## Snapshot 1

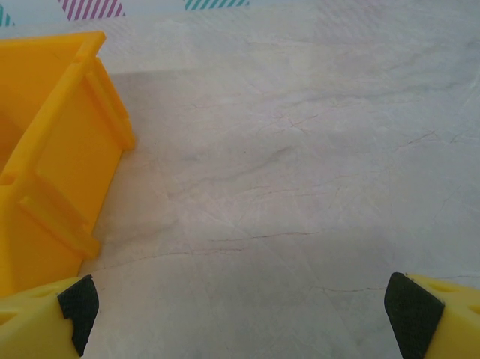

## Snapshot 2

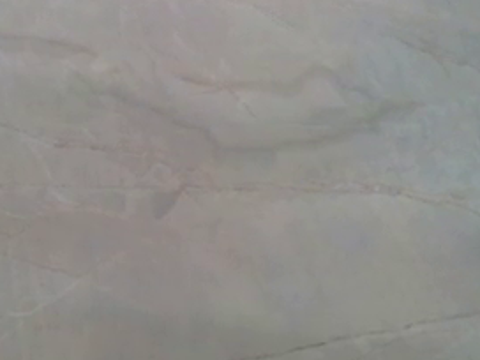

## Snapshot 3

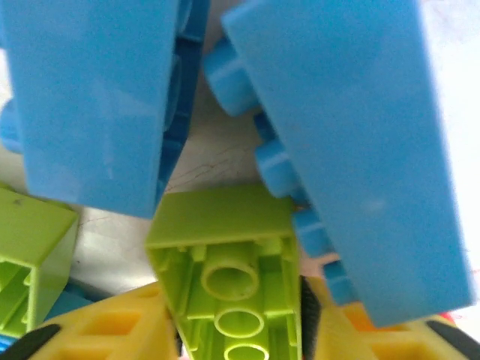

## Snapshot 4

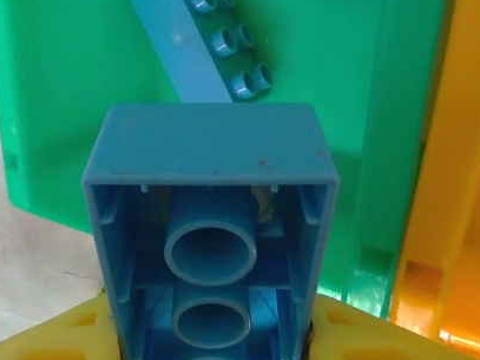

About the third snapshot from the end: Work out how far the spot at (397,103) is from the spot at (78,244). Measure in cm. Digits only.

10.7

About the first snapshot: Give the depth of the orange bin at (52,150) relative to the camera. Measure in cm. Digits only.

14.4

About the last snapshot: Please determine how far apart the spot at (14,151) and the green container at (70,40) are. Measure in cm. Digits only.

4.1

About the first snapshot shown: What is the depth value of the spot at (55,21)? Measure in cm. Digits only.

40.4

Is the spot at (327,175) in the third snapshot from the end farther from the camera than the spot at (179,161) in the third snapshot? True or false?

true

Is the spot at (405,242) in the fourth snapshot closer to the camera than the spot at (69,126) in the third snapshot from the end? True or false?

true

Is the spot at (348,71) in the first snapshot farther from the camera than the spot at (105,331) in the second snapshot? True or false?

true

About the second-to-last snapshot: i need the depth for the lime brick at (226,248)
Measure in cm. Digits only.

6.5

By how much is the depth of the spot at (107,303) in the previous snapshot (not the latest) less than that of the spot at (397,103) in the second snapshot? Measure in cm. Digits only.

14.7

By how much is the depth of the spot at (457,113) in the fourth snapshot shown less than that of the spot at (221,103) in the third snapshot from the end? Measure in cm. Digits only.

12.3

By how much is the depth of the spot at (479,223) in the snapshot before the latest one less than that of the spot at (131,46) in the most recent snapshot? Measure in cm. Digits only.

9.5

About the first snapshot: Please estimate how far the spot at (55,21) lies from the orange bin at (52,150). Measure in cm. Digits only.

36.7

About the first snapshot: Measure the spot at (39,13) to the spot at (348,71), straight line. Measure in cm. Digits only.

41.5

